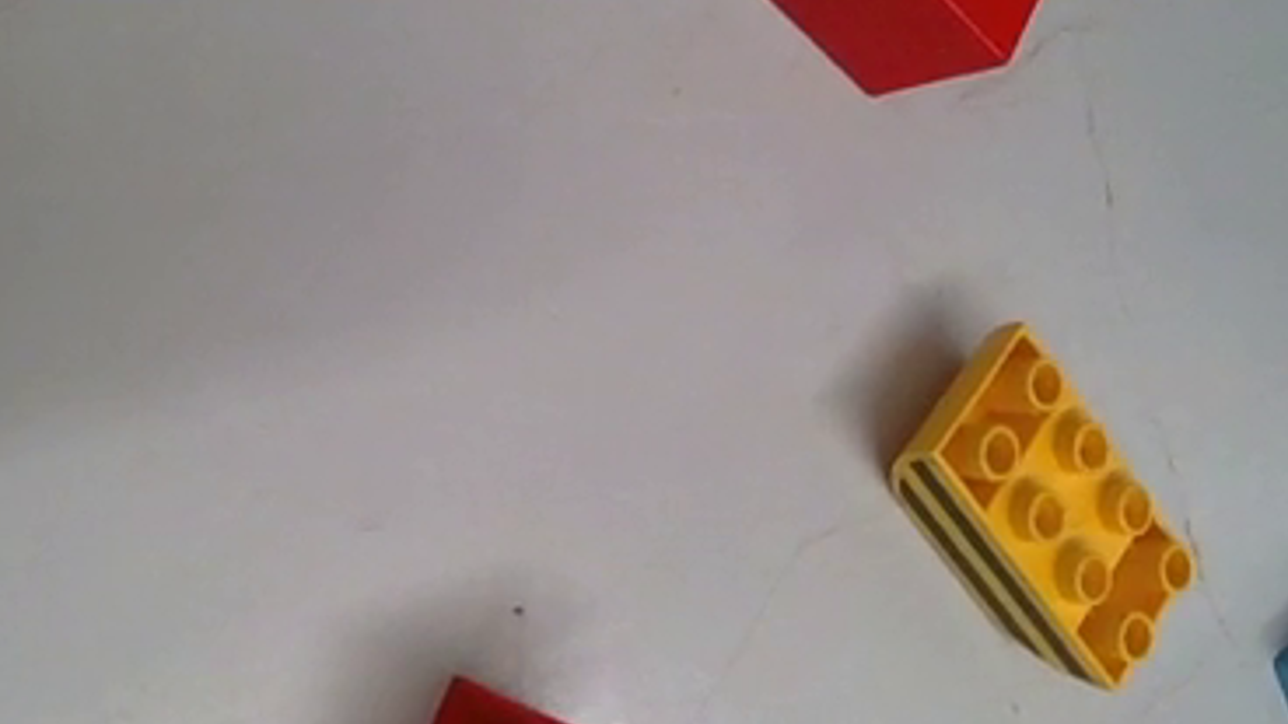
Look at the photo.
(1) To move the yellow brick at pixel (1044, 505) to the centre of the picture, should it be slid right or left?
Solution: left
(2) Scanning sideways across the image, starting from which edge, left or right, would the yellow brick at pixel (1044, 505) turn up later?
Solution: left
